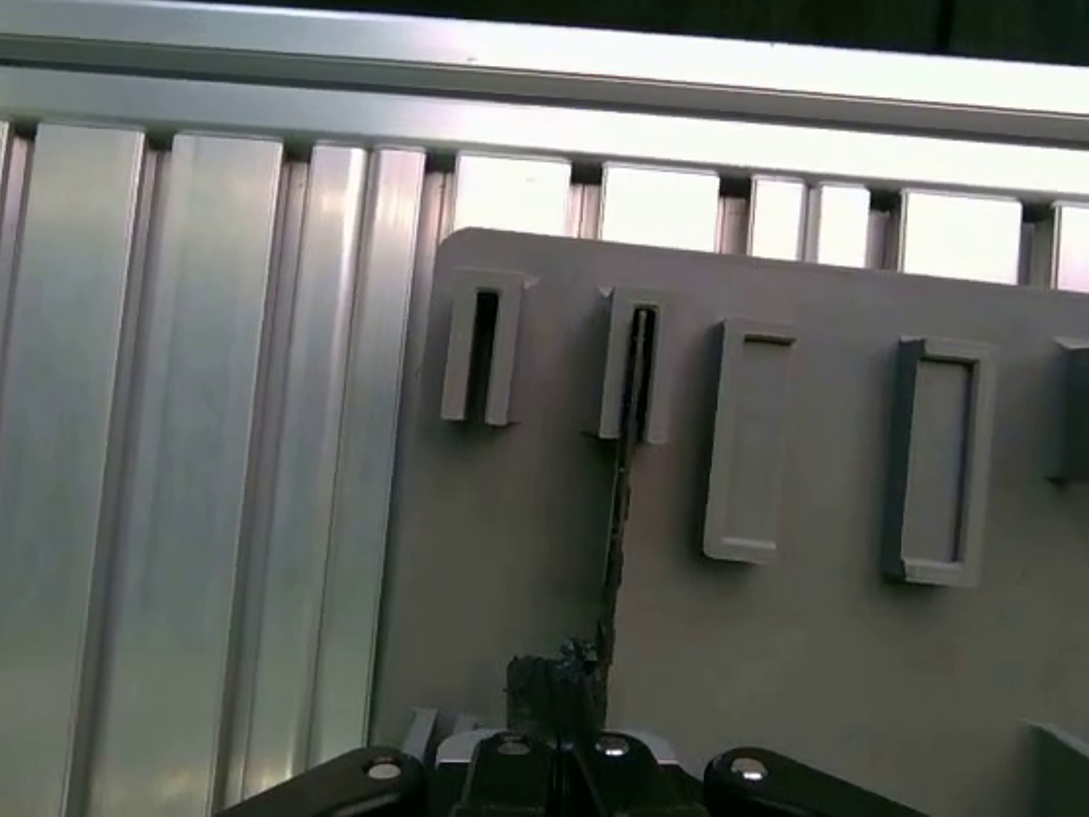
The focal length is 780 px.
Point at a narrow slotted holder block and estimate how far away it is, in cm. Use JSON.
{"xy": [945, 391], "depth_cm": 18.4}
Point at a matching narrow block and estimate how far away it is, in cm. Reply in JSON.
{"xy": [753, 386], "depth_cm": 18.8}
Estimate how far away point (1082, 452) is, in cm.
18.2
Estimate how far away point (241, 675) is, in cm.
20.5
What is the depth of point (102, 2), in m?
0.21
